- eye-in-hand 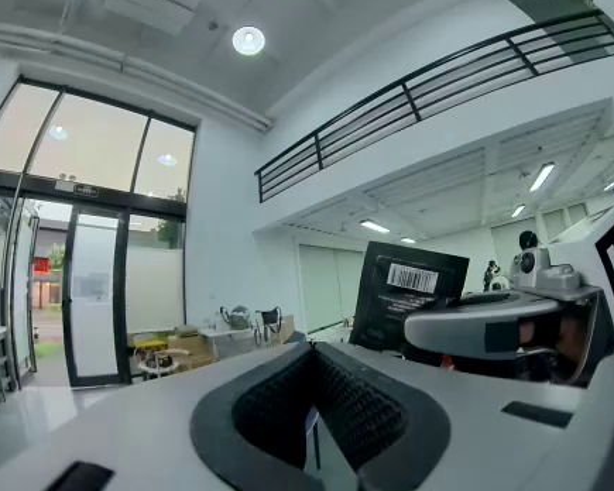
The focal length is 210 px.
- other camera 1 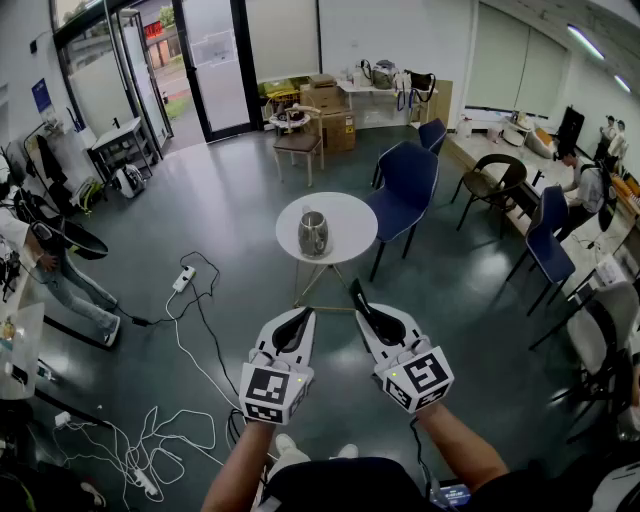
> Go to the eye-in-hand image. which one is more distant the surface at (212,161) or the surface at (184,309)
surface at (212,161)
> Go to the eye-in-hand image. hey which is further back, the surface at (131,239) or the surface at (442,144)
surface at (131,239)
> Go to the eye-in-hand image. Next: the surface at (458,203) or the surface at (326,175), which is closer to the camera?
surface at (326,175)
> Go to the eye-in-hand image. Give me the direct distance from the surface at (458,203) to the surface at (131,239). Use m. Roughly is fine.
7.0
